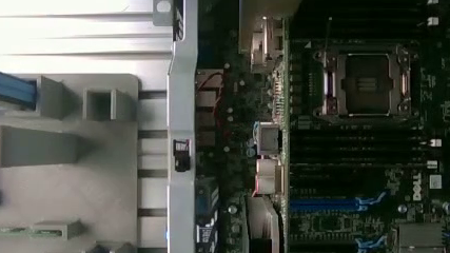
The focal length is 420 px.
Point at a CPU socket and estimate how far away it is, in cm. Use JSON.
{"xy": [366, 80], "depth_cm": 40.0}
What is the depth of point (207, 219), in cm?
29.7
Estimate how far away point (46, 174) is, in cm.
41.9
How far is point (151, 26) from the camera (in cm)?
42.3
